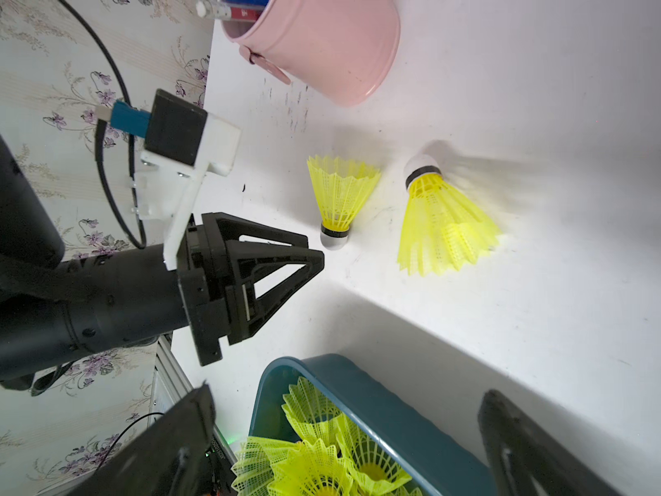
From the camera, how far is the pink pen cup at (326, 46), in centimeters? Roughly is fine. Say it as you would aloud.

twenty centimetres

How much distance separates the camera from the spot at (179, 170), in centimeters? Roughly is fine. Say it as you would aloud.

sixteen centimetres

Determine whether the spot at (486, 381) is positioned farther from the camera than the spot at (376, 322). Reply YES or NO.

NO

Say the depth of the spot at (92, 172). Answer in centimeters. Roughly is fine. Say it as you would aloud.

forty-nine centimetres

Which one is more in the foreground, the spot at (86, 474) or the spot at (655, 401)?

the spot at (655, 401)

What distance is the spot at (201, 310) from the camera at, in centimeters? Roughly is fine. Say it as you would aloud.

seventeen centimetres

